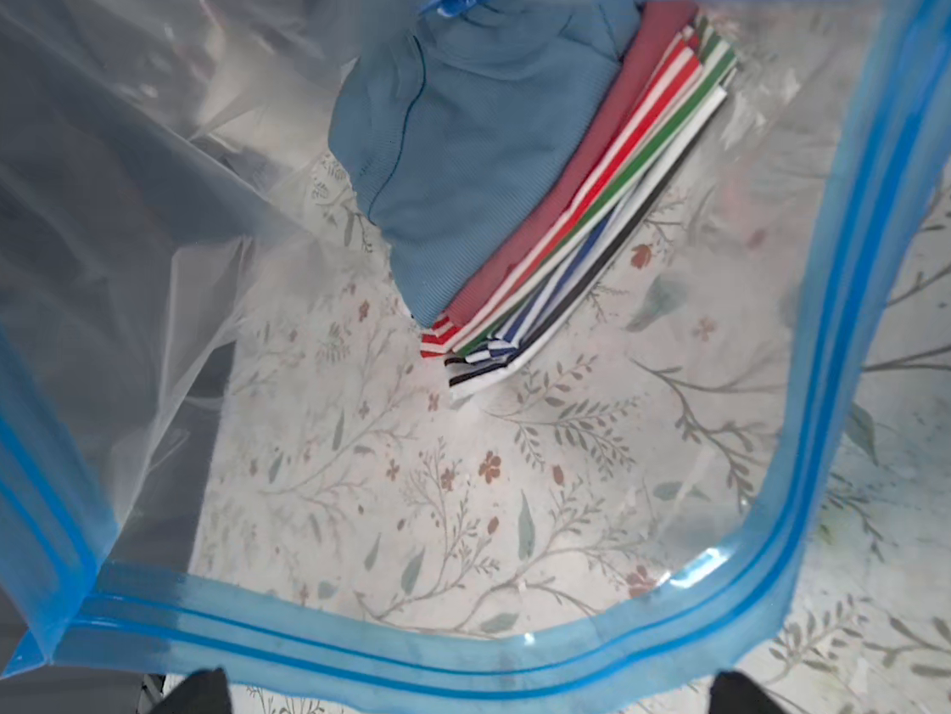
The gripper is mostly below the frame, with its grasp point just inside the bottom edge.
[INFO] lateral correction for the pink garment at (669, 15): Right 8 centimetres.
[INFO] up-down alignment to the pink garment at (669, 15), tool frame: Up 11 centimetres.
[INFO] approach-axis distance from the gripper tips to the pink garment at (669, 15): 22 centimetres.
